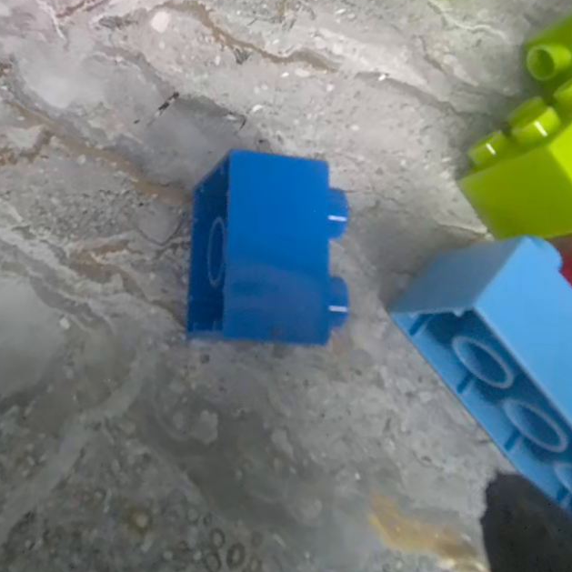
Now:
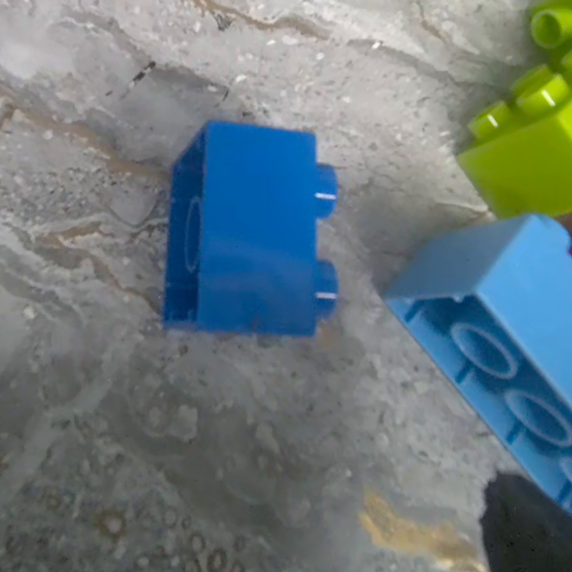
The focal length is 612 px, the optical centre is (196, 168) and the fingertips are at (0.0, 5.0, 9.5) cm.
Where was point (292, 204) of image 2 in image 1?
[307, 225]
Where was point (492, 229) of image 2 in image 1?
[490, 249]
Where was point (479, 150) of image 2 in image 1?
[478, 176]
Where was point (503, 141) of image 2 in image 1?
[499, 168]
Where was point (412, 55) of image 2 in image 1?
[415, 87]
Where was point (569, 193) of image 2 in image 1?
[561, 217]
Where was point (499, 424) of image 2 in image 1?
[498, 431]
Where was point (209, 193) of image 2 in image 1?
[233, 215]
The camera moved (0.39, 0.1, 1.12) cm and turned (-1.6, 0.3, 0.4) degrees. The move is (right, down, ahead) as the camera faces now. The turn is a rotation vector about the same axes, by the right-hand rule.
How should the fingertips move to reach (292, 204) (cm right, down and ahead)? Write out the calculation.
In image 1: (307, 225)
Lens distortion: small
Without the rotation = (307, 225) rotated by (1.6, -0.3, -0.4) degrees = (304, 207)
Disparity in x = 304 - 292 = 12 px
Pixels from centre = 304 - 196 = 108 px
Depth = (focal length × move right - pixels from centre × move ahead) / disparity = (612 × 0.39 - 108 × 1.12) / 12 = (238.68 - 120.96) / 12 = 117.72 / 12 = 9.8 cm
Right of the camera = (x - centre x) × depth / focal length = (292 - 196) × 9.8 / 612 = 1.5 cm
Down from the camera = (y - centre y) × depth / focal length = (204 - 168) × 9.8 / 612 = 0.6 cm
From the fingertips = (right, down, depth) - fingertips = (1.5, 0.6, 9.8) - (0.0, 5.0, 9.5) = (1.5, -4.4, 0.3) cm
Between the fingers? no
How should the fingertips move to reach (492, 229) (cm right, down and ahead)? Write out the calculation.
In image 1: (490, 249)
Lens distortion: small
Without the rotation = (490, 249) rotated by (1.6, -0.3, -0.4) degrees = (486, 229)
Disparity in x = 486 - 492 = -6 px, too small to triangulate
Estimated depth ≈ 11.7 cm
Right of the camera = (x - centre x) × depth / focal length = (492 - 196) × 11.7 / 612 = 5.7 cm
Down from the camera = (y - centre y) × depth / focal length = (229 - 168) × 11.7 / 612 = 1.2 cm
From the fingertips = (right, down, depth) - fingertips = (5.7, 1.2, 11.7) - (0.0, 5.0, 9.5) = (5.7, -3.8, 2.2) cm
Between the fingers? no
